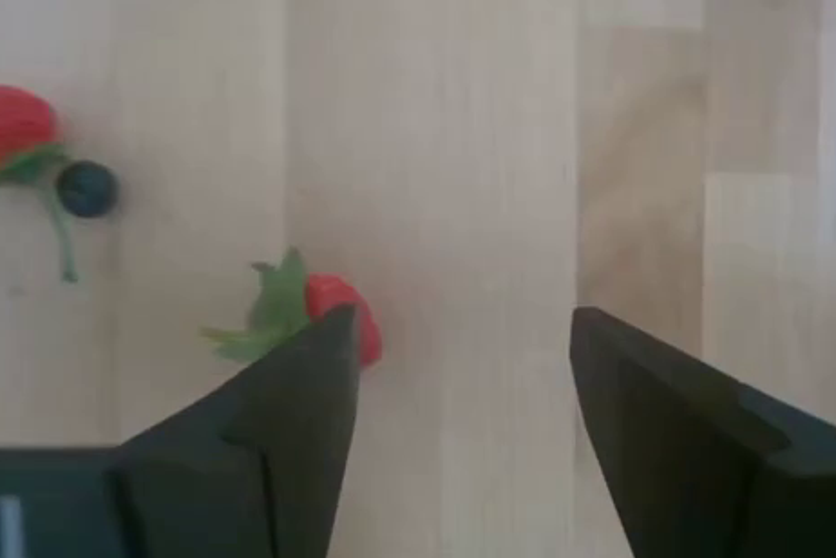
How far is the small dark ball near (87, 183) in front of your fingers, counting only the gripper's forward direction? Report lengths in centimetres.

Looks like 6.0 centimetres.

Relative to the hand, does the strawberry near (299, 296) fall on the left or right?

Left, no doubt.

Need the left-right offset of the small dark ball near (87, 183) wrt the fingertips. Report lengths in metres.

Best guess: 0.098 metres left.

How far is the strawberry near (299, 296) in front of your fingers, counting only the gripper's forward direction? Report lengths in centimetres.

The strawberry near (299, 296) is 6.6 centimetres ahead.

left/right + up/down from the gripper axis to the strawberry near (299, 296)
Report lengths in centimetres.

You'd move 4.4 centimetres left and 2.1 centimetres down.

